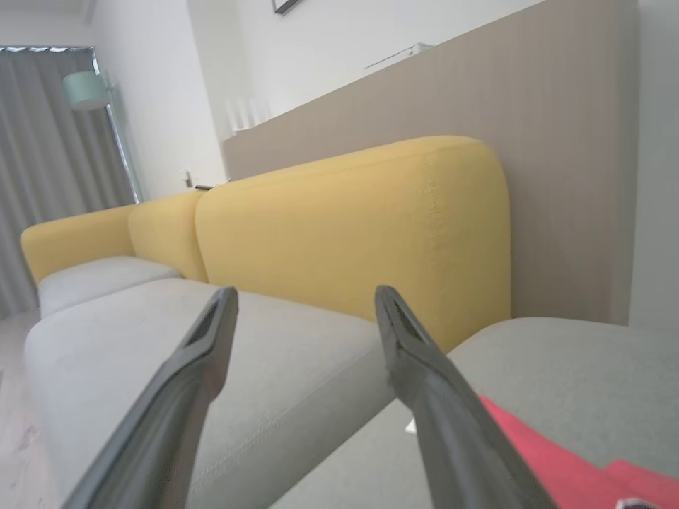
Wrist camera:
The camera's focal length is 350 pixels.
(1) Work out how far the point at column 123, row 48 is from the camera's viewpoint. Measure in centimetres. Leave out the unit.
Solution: 225.2
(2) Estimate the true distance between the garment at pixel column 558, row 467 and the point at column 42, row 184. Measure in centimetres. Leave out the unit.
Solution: 351.0
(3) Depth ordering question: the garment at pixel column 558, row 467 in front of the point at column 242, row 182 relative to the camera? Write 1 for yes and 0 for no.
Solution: 1
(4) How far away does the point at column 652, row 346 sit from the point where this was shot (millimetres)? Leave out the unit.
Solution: 451
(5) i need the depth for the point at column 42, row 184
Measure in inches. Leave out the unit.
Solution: 99.9
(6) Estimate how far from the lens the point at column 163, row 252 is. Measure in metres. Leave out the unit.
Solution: 1.752
